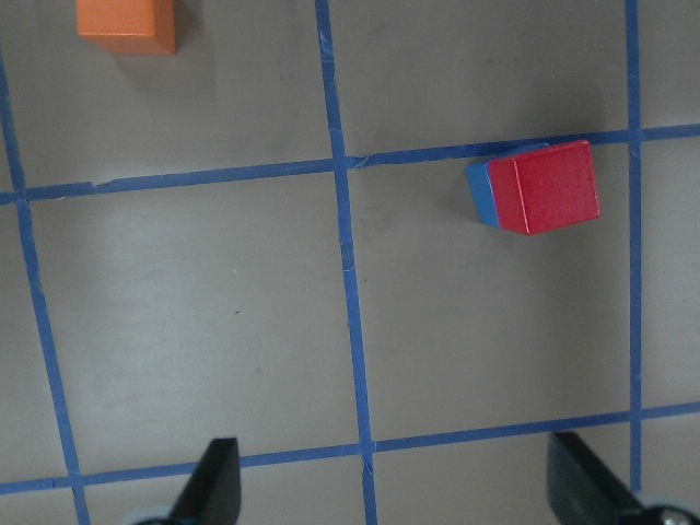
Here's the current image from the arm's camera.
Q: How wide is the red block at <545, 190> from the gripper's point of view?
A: about 62 millimeters
